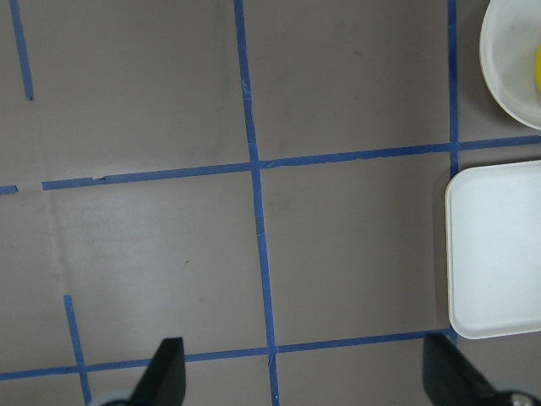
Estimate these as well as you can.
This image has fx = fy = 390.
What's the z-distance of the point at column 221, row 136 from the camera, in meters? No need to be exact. 0.46 m.
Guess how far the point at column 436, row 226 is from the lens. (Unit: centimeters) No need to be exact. 49 cm.
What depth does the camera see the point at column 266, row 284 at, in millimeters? 494 mm.
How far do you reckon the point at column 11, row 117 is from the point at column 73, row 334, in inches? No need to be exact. 11 in.
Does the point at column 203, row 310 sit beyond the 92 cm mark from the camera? No.
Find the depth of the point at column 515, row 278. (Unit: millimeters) 501 mm.
